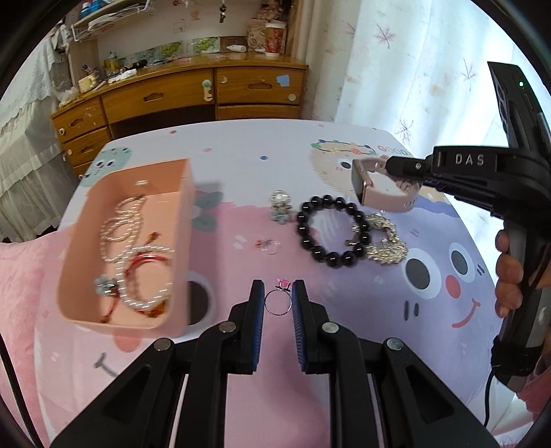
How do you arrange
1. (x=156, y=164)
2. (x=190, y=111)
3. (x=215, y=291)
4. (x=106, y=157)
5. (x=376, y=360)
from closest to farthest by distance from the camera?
(x=376, y=360) < (x=215, y=291) < (x=156, y=164) < (x=106, y=157) < (x=190, y=111)

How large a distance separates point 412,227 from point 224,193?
25.2 cm

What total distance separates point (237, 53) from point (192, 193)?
0.98 meters

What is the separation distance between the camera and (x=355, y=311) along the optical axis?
178mm

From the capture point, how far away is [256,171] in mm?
278

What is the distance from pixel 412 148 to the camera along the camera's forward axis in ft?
1.23

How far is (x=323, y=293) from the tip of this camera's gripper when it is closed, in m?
0.07

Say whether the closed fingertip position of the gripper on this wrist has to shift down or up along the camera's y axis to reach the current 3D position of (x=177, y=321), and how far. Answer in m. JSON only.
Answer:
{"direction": "down", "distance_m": 0.030}

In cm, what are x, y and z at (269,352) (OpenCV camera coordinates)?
(-0.4, 9.5, 15.2)

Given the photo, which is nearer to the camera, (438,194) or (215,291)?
(215,291)

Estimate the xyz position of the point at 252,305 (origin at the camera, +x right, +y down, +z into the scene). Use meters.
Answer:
(-0.010, 0.032, 0.090)

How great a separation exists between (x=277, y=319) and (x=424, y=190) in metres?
0.33

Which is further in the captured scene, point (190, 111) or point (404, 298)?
point (190, 111)

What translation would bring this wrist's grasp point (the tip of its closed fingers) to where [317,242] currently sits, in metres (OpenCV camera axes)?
(0.045, -0.026, 0.089)

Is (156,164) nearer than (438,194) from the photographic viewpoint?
Yes

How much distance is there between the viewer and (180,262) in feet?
0.53

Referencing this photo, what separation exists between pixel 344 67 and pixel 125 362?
68.8 centimetres

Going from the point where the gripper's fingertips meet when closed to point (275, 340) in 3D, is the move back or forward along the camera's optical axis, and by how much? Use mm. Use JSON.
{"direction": "forward", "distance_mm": 28}

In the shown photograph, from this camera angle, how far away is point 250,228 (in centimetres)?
22.2

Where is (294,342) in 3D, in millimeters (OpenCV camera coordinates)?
(16, 89, 159)

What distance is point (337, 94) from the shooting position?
18.94 inches

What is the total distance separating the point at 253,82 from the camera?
639 mm

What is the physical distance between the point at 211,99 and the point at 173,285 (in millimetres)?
783

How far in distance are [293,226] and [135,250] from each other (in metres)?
0.17

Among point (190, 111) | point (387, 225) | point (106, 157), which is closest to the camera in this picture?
point (387, 225)

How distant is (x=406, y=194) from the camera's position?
147 millimetres

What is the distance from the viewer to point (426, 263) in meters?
0.21
